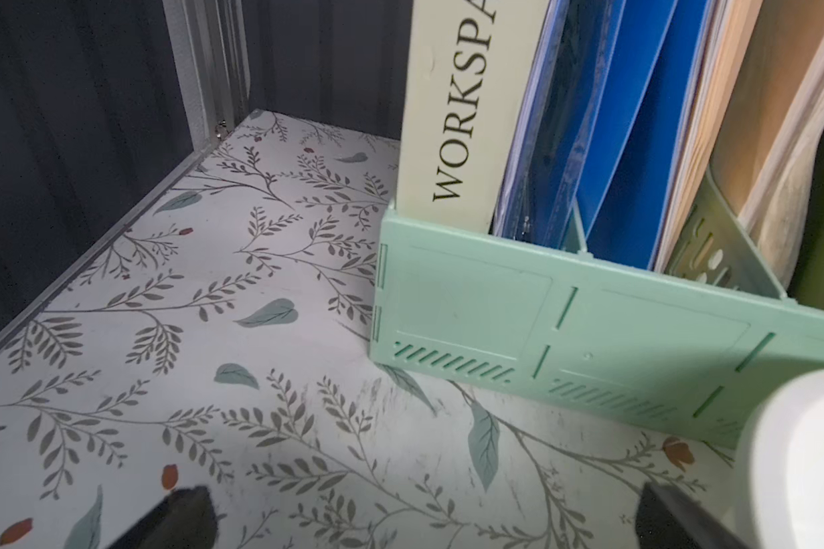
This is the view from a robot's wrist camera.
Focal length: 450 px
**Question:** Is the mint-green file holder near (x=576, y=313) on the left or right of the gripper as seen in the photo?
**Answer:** The mint-green file holder near (x=576, y=313)? right.

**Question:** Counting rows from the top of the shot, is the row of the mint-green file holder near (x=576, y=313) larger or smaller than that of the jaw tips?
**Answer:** The row number is smaller for the mint-green file holder near (x=576, y=313).

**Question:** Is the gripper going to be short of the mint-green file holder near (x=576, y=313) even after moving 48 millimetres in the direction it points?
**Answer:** yep

